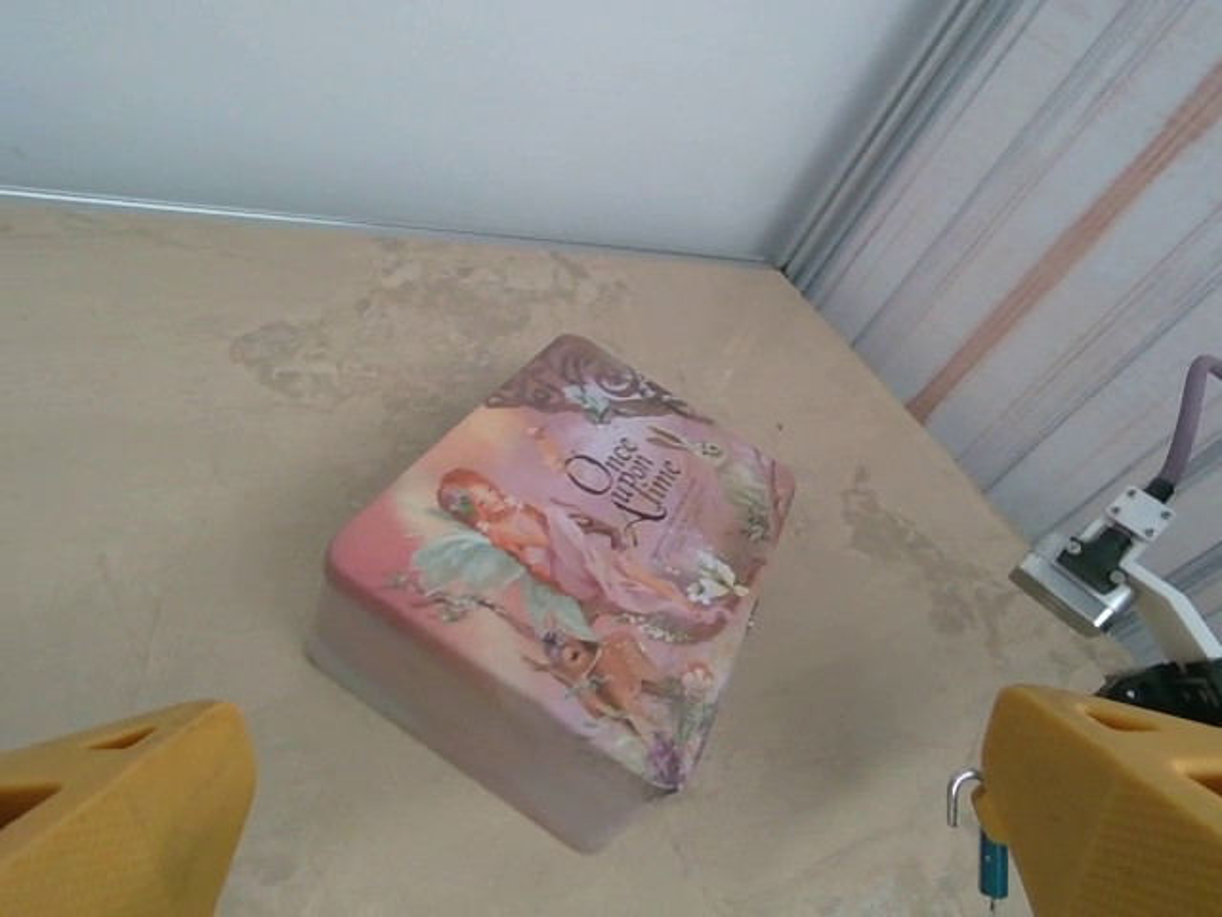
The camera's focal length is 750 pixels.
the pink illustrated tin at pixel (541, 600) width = 17.5cm
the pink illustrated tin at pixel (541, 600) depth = 33.0cm
